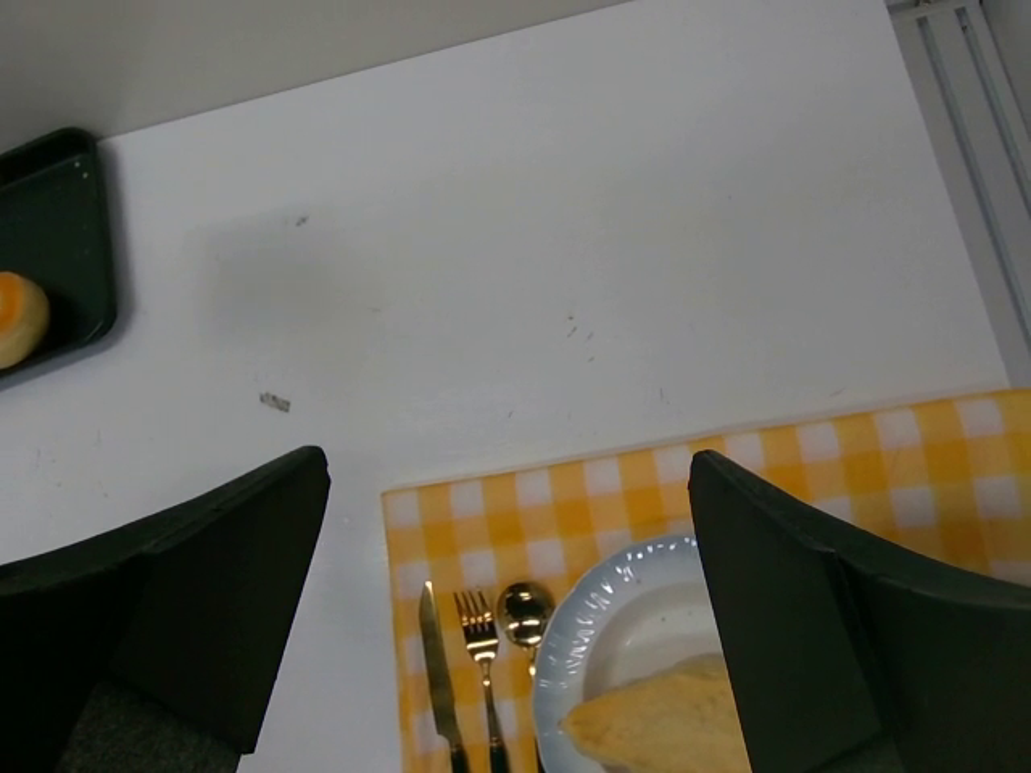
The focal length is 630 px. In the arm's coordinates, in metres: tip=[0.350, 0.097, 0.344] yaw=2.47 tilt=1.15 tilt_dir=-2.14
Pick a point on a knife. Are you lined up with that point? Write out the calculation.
Knife: at (442, 696)
Where the gripper would land, going straight down: (622, 523)
Gap right in the image ≈ -0.131 m
Gap up in the image ≈ -0.120 m
Image right, in the arm's axes = (cos(yaw), sin(yaw)) = (cos(2.47), sin(2.47)) = (-0.783, 0.622)
Image up, in the arm's axes = (-sin(yaw), cos(yaw)) = (-0.622, -0.783)
Move = gap right * image right + gap up * image up = -0.131 * (-0.783, 0.622) + (-0.120) * (-0.622, -0.783) = (0.177, 0.012) m
New position = tip + move = (0.350, 0.097) + (0.177, 0.012) = (0.527, 0.109) m
Distance to move = sqrt(0.177^2 + 0.012^2) = 0.177 m
Lined up (within 0.02 m)? 0.177 >= 0.02, so no
